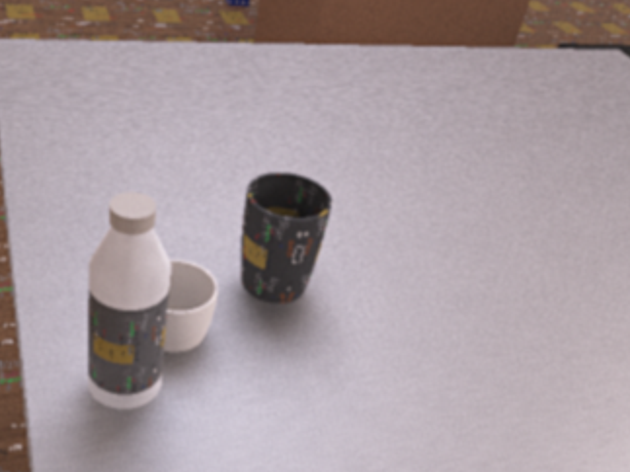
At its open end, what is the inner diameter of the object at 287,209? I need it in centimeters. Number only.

6.8

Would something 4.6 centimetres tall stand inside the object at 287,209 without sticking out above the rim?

Yes.

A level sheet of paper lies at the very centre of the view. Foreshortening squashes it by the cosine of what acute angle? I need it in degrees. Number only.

55

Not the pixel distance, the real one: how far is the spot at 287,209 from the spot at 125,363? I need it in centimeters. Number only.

23.5

